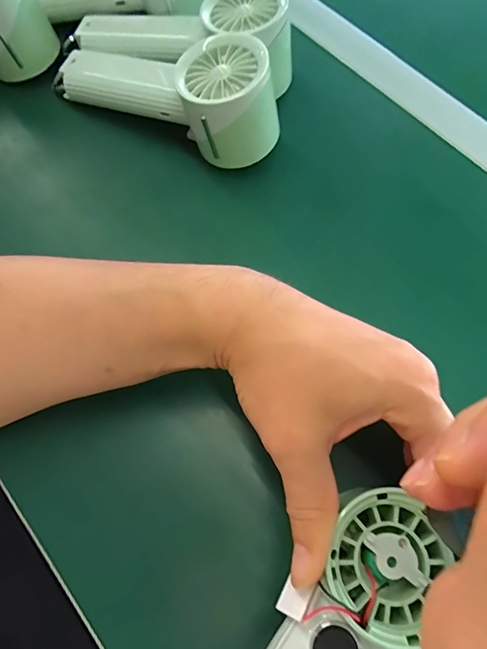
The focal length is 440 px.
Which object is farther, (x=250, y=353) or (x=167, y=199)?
(x=167, y=199)

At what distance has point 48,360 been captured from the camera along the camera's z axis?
213mm

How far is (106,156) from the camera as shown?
35.8cm

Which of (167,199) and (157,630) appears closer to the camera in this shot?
(157,630)

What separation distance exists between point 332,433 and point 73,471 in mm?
180

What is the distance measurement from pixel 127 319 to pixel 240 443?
0.504ft

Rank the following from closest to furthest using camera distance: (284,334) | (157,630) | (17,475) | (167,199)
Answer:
(284,334) → (17,475) → (157,630) → (167,199)

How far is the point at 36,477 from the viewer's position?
275 mm

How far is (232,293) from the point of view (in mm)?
204

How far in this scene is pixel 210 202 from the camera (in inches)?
16.06

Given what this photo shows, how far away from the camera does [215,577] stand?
319 mm

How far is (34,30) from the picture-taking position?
0.35 meters

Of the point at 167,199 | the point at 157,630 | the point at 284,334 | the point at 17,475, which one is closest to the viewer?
the point at 284,334

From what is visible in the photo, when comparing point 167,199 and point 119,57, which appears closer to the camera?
point 119,57

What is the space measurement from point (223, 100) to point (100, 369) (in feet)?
0.59

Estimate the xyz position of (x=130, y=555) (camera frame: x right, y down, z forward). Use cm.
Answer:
(-7.8, 16.1, 30.6)

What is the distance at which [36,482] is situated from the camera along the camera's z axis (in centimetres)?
27.6

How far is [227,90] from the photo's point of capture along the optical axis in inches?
10.94

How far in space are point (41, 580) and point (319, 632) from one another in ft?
1.20

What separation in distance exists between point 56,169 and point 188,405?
0.22 meters

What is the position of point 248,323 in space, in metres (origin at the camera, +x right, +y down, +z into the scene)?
(0.002, -0.001, 0.201)

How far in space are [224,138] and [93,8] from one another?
0.18 metres

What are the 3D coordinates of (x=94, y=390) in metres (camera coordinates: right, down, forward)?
(-0.082, 0.036, 0.241)
